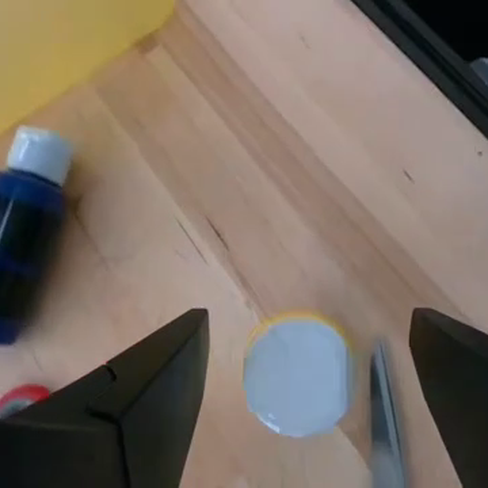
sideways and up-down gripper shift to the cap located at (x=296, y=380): 0.5 cm to the left / 0.8 cm down
